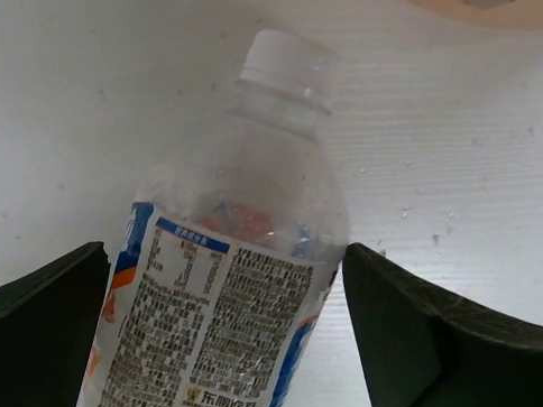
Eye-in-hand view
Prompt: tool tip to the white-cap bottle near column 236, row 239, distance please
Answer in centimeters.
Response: 3.4 centimeters.

